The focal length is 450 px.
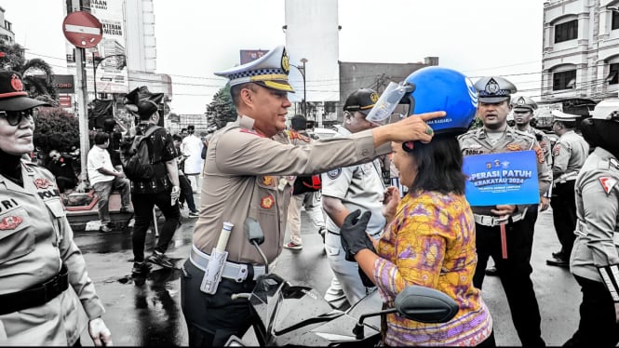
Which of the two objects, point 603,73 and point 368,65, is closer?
point 603,73

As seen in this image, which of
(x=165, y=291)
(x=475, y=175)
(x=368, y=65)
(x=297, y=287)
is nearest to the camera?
(x=297, y=287)

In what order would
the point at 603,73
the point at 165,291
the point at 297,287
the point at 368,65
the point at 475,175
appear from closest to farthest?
1. the point at 297,287
2. the point at 475,175
3. the point at 165,291
4. the point at 603,73
5. the point at 368,65

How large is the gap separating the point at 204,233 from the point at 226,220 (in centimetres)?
15

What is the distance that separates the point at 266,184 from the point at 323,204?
960 mm

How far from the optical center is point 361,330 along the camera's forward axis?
5.66ft

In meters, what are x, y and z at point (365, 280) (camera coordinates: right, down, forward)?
(0.27, 0.51, 2.14)

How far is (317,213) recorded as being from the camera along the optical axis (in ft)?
24.7

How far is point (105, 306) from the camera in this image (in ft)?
15.6

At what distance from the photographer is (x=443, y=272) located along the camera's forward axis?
1.71 m

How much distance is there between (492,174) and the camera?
350cm

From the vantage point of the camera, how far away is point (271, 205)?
2225 mm

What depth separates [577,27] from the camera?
32406mm

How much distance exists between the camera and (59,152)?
33.7 feet

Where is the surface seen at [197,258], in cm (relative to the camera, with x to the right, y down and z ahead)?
(-56, 42, 223)

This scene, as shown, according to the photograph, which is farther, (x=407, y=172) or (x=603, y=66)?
(x=603, y=66)

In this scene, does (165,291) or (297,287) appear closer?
(297,287)

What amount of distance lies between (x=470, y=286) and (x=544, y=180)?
289 cm

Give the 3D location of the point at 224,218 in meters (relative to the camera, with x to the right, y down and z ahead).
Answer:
(-0.41, 0.21, 2.16)

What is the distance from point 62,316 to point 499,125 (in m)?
3.53

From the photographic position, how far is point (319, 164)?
5.95 feet

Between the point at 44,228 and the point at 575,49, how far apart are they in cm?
3783

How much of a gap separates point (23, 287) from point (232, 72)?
52.9 inches
